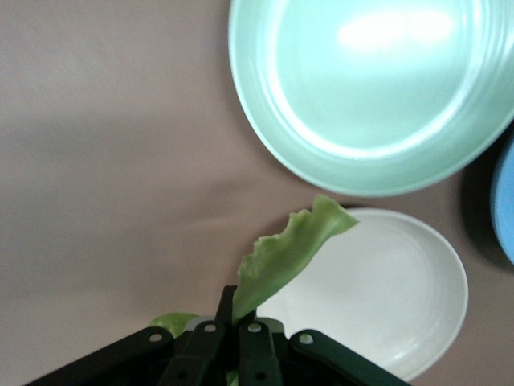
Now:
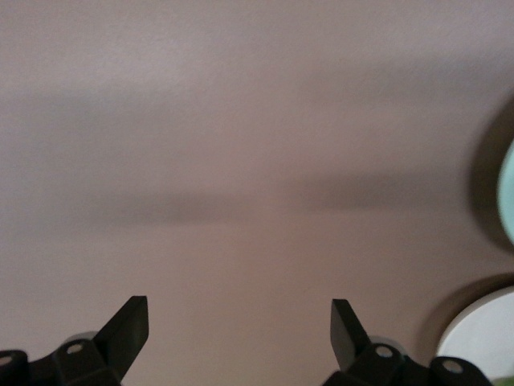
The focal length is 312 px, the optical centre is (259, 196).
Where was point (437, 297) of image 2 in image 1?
[234, 243]
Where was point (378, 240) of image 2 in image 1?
[137, 172]
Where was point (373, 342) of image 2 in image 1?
on the gripper
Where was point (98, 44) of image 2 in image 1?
out of view
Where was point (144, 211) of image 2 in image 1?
out of view
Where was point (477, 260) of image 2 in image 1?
[266, 188]
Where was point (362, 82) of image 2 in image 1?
out of view
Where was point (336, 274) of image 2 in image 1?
[100, 224]
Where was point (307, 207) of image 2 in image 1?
[32, 132]
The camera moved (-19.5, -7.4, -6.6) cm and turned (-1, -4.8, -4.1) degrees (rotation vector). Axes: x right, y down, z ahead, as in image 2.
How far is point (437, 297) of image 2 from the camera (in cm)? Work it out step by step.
Same point in image 1: (234, 243)
Lens distortion: small
Corrected for the turn = (234, 243) rotated by (1, 4.8, 4.1) degrees = (257, 236)
Shift in x = 257 − 437 = -180 px
Pixels from centre = 257 − 259 = -2 px
Depth = (focal length × move right − pixels from centre × move ahead) ÷ shift = (312 × (-19.5) − (-2) × (-6.6)) ÷ (-180) = (-6084 − 13.2) ÷ (-180) = -6097.2 ÷ (-180) = 33.9 cm
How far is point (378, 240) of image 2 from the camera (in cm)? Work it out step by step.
Same point in image 1: (137, 172)
Lens distortion: small
Corrected for the turn = (137, 172) rotated by (1, 4.8, 4.1) degrees = (168, 160)
Shift in x = 168 − 378 = -210 px
Pixels from centre = 168 − 259 = -91 px
Depth = (focal length × move right − pixels from centre × move ahead) ÷ shift = (312 × (-19.5) − (-91) × (-6.6)) ÷ (-210) = (-6084 − 600.6) ÷ (-210) = -6684.6 ÷ (-210) = 31.8 cm
